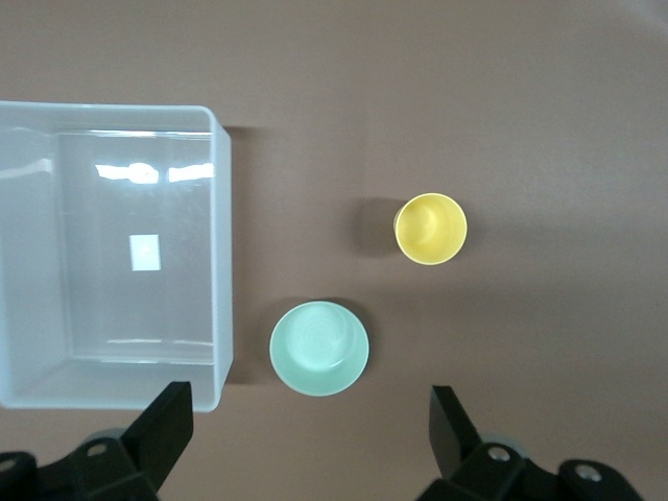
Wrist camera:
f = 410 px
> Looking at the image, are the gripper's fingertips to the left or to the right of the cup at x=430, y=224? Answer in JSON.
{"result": "left"}
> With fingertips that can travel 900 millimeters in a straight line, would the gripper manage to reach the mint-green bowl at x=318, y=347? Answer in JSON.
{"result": true}
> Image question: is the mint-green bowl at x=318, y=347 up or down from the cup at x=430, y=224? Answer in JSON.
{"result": "down"}
